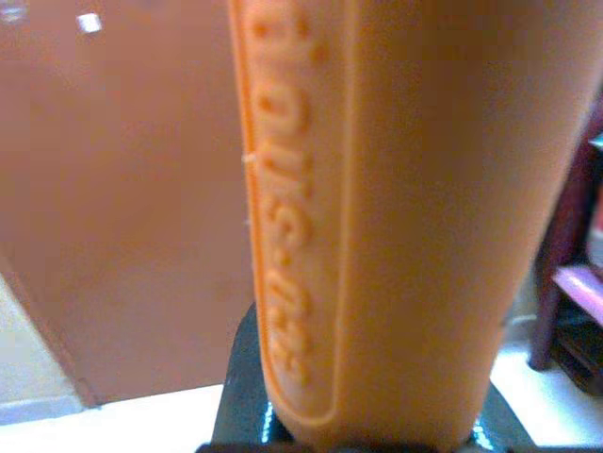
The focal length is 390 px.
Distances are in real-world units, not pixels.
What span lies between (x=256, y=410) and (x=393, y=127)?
5.6 cm

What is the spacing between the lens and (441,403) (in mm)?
60

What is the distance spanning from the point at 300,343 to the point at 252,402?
0.77 inches

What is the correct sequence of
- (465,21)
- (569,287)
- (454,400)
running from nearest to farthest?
(465,21) → (454,400) → (569,287)

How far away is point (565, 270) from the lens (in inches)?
32.32

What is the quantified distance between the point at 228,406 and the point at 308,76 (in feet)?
0.194

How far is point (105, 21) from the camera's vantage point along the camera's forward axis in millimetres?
679

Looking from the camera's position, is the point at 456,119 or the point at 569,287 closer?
the point at 456,119

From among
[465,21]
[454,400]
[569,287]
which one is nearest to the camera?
[465,21]

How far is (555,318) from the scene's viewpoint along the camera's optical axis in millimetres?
894

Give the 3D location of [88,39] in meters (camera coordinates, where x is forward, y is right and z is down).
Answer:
(0.690, -0.392, -0.333)

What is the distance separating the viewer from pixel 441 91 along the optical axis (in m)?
0.042

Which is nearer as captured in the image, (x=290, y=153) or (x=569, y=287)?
(x=290, y=153)

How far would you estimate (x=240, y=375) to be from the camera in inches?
2.96

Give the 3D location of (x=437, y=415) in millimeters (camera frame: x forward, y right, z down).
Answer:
(61, 21, 30)

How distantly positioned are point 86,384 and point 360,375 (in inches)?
49.81

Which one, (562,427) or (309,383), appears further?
(562,427)

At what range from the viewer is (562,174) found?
0.167 ft

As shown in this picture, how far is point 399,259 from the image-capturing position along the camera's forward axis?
0.050 meters

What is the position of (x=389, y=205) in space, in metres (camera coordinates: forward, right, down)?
(0.048, 0.010, -0.002)

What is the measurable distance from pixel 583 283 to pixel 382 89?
3.058 feet

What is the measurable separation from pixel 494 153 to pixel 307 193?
0.023m

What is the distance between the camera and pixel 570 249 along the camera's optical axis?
82.5 cm
